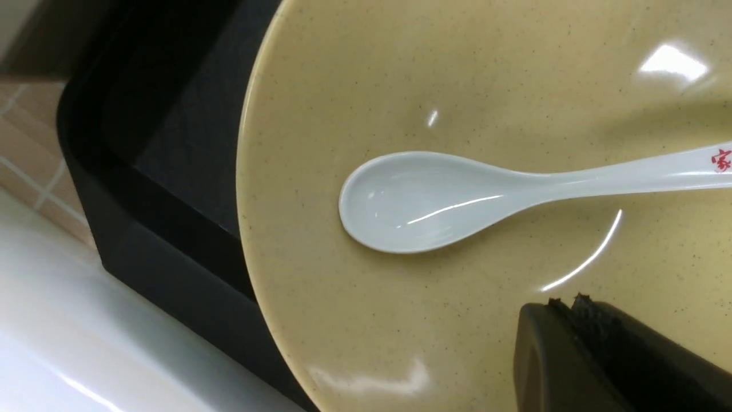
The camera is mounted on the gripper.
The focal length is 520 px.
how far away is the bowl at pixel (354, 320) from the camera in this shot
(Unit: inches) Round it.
roughly 7 in
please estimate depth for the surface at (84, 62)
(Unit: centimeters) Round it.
roughly 24 cm
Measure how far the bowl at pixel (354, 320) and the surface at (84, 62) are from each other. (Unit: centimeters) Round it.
roughly 18 cm
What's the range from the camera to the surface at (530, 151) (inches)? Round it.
roughly 9 in
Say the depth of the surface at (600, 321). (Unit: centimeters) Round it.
roughly 10 cm
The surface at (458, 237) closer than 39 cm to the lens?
yes
